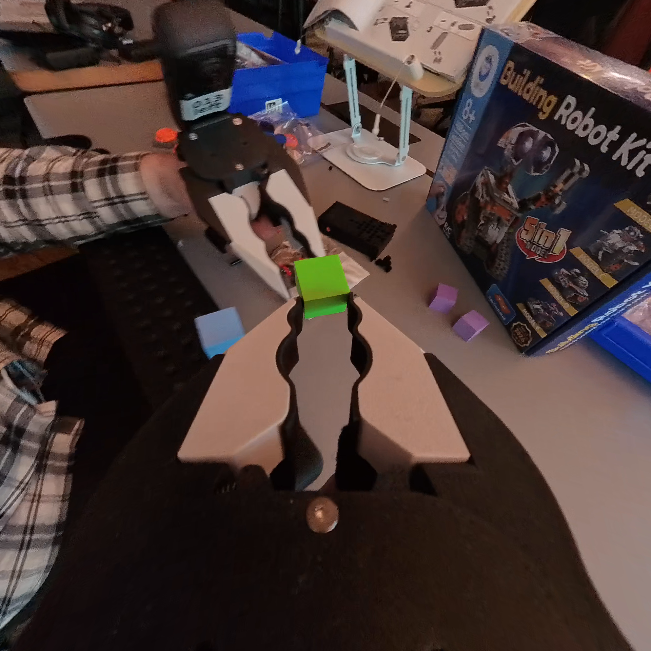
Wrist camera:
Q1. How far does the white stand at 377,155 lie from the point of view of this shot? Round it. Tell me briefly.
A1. It's roughly 56 cm from the lens.

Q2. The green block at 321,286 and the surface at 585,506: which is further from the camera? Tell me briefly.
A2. The surface at 585,506 is the farther one.

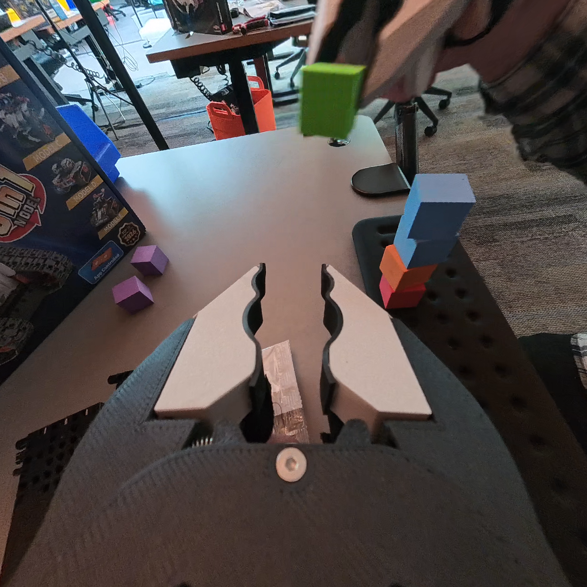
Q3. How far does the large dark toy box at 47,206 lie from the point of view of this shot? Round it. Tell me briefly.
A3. It's roughly 23 cm from the lens.

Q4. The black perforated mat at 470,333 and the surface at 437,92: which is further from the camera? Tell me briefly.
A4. The surface at 437,92 is the farther one.

